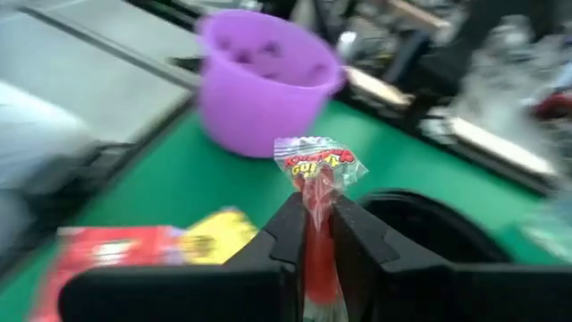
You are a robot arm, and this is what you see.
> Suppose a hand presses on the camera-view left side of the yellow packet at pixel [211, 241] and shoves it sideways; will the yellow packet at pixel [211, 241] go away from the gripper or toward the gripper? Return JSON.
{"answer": "toward the gripper"}
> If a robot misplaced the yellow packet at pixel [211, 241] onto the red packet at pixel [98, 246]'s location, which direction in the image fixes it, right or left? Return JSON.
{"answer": "right"}
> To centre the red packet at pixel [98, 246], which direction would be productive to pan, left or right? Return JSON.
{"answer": "left"}
